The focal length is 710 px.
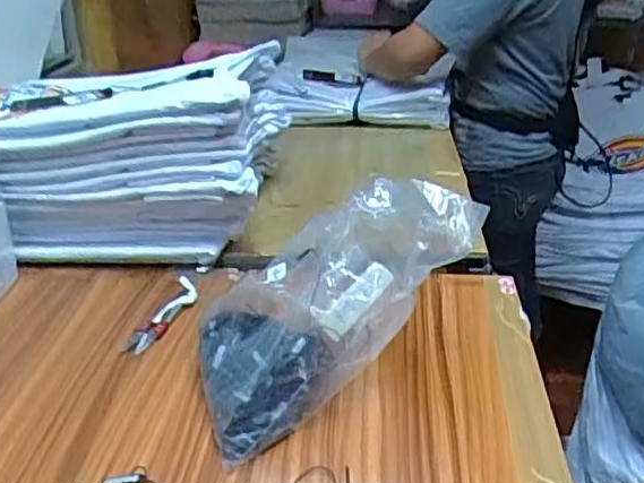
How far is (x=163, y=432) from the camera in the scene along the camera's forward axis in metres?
0.54

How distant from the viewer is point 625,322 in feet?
2.70

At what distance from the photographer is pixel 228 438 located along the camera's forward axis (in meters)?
0.52

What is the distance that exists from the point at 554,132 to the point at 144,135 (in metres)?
0.86

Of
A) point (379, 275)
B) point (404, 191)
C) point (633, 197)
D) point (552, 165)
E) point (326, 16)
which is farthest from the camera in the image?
point (326, 16)

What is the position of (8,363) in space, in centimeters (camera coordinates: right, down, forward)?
(-27.1, 10.6, 63.9)

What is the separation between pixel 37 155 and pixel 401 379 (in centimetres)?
42.3

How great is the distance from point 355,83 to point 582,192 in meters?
0.71

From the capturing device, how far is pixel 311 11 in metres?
1.94

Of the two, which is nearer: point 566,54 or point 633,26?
point 566,54

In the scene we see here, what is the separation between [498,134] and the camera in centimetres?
123.8

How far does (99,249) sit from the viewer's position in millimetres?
782

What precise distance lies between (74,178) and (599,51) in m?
1.80

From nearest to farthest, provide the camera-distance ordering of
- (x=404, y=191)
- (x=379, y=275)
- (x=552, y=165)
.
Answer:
(x=404, y=191), (x=379, y=275), (x=552, y=165)

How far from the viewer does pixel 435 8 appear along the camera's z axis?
1086 millimetres

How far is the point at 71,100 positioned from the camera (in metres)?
0.84

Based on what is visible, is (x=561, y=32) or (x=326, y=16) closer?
(x=561, y=32)

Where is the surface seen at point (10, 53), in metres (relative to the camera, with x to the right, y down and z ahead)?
(-0.516, -0.313, 1.228)

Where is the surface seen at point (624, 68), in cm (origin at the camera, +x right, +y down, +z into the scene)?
(91.0, -52.2, 208.4)

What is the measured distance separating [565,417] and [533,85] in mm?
1120

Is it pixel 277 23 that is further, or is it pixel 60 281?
pixel 277 23

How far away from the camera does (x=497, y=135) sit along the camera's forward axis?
1.24 meters

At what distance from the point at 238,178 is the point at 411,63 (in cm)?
57.2
